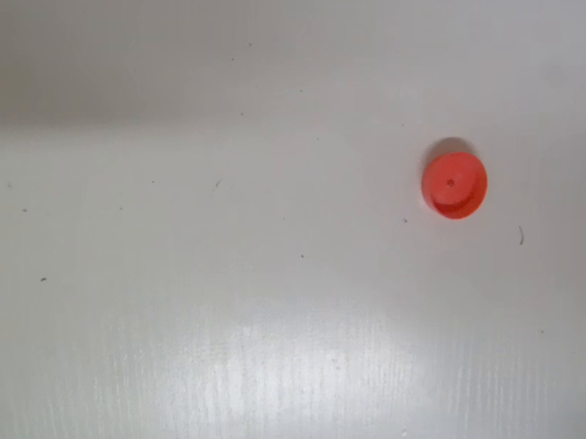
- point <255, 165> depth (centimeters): 19
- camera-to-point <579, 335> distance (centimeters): 24
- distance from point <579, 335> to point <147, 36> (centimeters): 23
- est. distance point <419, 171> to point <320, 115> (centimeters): 5
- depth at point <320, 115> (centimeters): 19
